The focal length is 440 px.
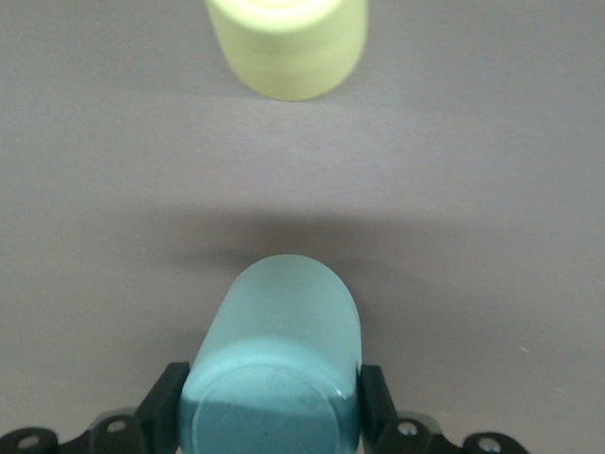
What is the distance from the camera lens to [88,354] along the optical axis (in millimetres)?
247

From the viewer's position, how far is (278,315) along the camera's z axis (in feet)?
0.483

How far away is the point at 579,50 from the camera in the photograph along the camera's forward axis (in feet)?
0.719

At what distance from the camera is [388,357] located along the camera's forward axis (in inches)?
9.49

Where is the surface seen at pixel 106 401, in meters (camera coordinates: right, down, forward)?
(-0.113, 0.101, 0.250)

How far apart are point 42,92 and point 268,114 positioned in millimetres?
121

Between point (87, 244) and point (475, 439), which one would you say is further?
point (87, 244)

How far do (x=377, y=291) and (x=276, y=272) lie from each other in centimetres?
7.0

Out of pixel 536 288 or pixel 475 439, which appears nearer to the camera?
pixel 475 439

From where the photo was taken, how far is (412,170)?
0.229 m

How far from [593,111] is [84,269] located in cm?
28.5

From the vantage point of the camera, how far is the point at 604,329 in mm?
235

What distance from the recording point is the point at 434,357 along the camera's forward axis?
0.240 m

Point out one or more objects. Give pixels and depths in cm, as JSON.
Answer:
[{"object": "yellow cup", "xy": [281, 24], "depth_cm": 14.6}]

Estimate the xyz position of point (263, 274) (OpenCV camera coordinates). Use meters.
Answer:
(-0.017, 0.021, 0.192)

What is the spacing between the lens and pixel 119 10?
22.5 cm

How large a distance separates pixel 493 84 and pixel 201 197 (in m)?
0.163
